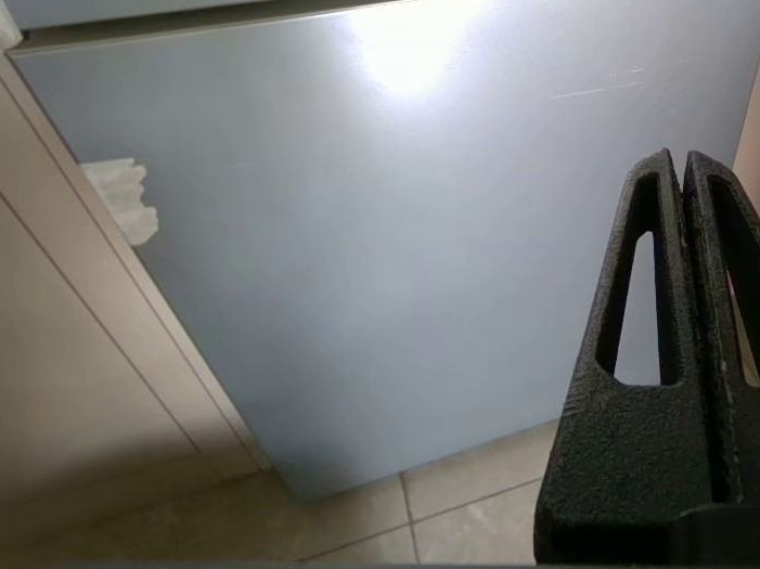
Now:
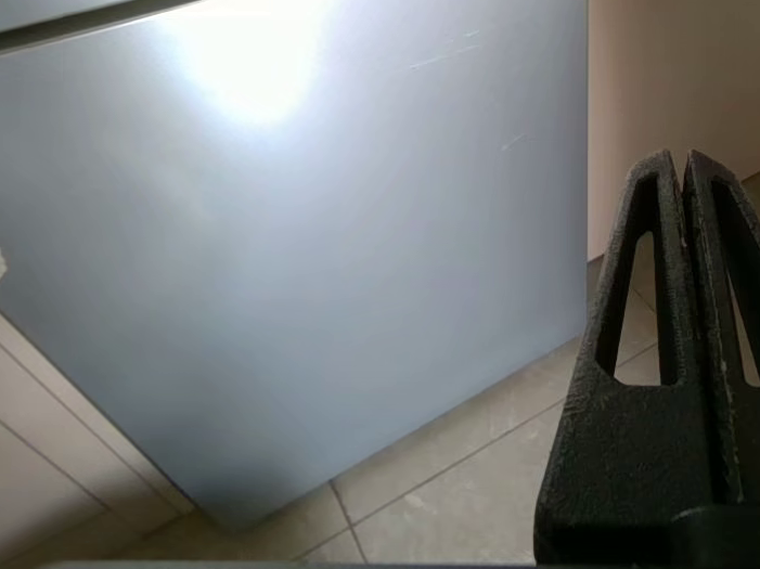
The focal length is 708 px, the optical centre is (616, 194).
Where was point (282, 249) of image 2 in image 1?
[405, 251]
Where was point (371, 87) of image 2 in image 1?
[525, 109]
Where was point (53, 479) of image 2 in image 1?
[158, 414]
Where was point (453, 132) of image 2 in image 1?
[594, 164]
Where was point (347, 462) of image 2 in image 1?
[420, 458]
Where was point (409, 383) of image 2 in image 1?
[495, 396]
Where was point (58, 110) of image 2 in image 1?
[232, 89]
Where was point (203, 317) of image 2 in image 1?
[319, 301]
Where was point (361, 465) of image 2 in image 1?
[432, 462]
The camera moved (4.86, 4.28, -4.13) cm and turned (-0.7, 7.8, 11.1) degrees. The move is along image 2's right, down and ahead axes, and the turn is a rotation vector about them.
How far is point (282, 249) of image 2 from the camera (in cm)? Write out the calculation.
In image 1: (405, 251)
Lens distortion: small
With the camera's turn undone = (405, 251) rotated by (0.7, -7.8, -11.1) degrees = (311, 296)
Parallax in y = 296 − 249 = 47 px
Pixels from centre = 296 − 194 = 102 px
Depth = (focal length × move down − pixels from centre × move ahead) / parallax = (708 × 4.28 − 102 × (-4.13)) / 47 = (3030.24 − (-421.26)) / 47 = 3451.5 / 47 = 73.4 cm
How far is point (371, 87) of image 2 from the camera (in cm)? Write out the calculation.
In image 1: (525, 109)
Lens distortion: small
With the camera's turn undone = (525, 109) rotated by (0.7, -7.8, -11.1) degrees = (409, 127)
Parallax in y = 127 − 87 = 40 px
Pixels from centre = 127 − 194 = -67 px
Depth = (focal length × move down − pixels from centre × move ahead) / parallax = (708 × 4.28 − (-67) × (-4.13)) / 40 = (3030.24 − 276.71) / 40 = 2753.53 / 40 = 68.8 cm
